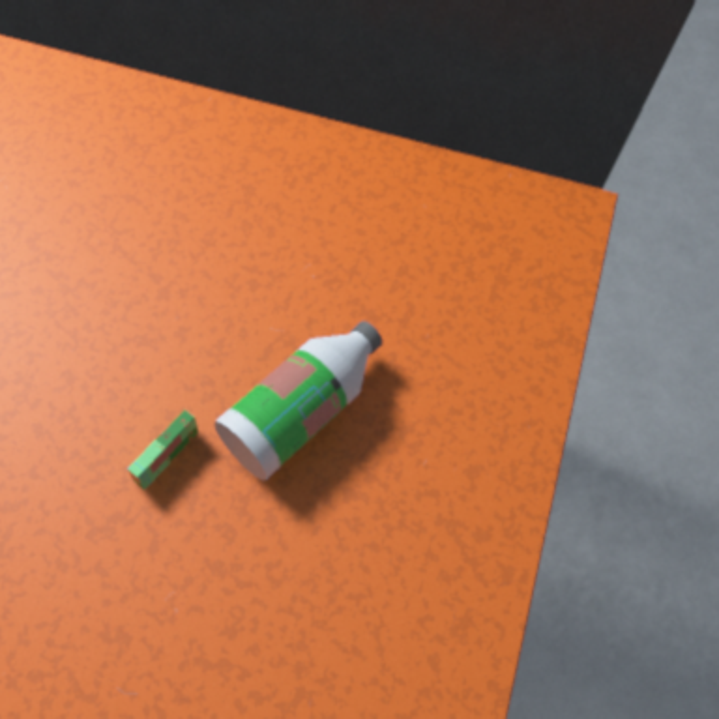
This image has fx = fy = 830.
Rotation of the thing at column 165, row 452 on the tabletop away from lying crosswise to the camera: 53°
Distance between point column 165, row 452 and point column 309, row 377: 6 inches
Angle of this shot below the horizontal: 61°
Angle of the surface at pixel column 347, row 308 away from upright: 90°
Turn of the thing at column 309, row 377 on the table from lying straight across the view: 47°
